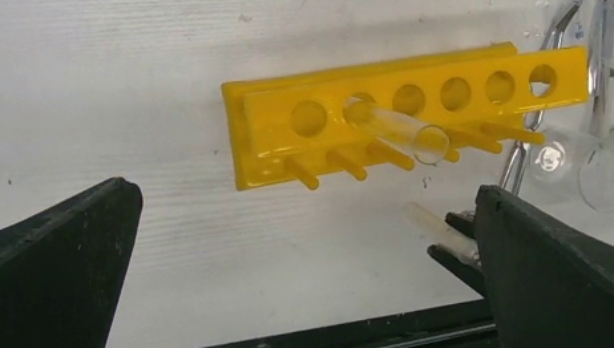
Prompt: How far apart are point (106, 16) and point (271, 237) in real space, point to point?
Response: 197 mm.

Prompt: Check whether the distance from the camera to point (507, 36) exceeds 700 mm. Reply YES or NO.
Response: NO.

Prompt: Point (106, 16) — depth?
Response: 382 mm.

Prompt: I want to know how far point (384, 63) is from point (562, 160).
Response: 188 mm.

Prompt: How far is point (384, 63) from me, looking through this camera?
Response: 431 mm.

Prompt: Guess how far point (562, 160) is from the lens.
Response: 491 mm.

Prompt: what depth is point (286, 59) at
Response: 416 mm.

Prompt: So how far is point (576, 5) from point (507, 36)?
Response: 65 mm.

